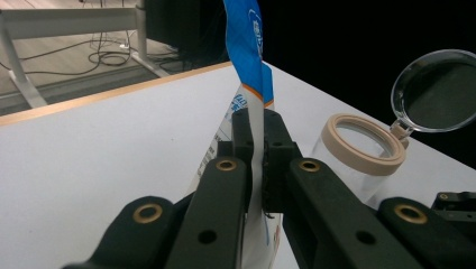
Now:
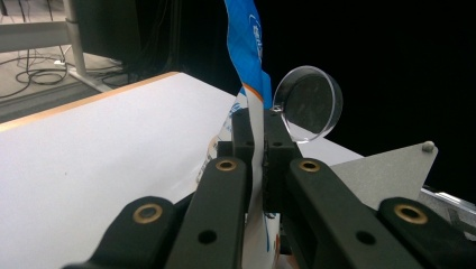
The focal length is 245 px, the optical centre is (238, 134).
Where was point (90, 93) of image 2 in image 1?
[149, 77]
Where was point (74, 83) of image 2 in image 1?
[136, 66]
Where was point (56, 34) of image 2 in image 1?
[126, 19]
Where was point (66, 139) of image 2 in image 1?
[166, 109]
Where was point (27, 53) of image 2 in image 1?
[100, 36]
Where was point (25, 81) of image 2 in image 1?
[95, 61]
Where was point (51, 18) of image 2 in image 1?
[122, 4]
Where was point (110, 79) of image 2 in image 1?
[167, 64]
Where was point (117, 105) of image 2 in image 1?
[204, 84]
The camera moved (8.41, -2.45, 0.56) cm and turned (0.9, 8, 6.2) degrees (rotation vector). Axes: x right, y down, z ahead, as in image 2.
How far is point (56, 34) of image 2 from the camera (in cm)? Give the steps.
Same point in image 1: (126, 19)
Lens distortion: small
Corrected for the turn = (126, 19) rotated by (-0.9, -8, -6.2) degrees = (70, 30)
Disparity in x = 70 − 56 = 14 px
Pixels from centre = 70 − 238 = -168 px
Depth = (focal length × move right − pixels from centre × move ahead) ÷ disparity = (245 × 8.41 − (-168) × 0.56) ÷ 14 = (2060.45 − (-94.08)) ÷ 14 = 2154.53 ÷ 14 = 153.9 cm
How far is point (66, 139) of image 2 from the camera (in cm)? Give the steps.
Same point in image 1: (166, 109)
Lens distortion: small
Corrected for the turn = (166, 109) rotated by (-0.9, -8, -6.2) degrees = (125, 122)
Disparity in x = 125 − 66 = 59 px
Pixels from centre = 125 − 238 = -113 px
Depth = (focal length × move right − pixels from centre × move ahead) ÷ disparity = (245 × 8.41 − (-113) × 0.56) ÷ 59 = (2060.45 − (-63.28)) ÷ 59 = 2123.73 ÷ 59 = 36.0 cm
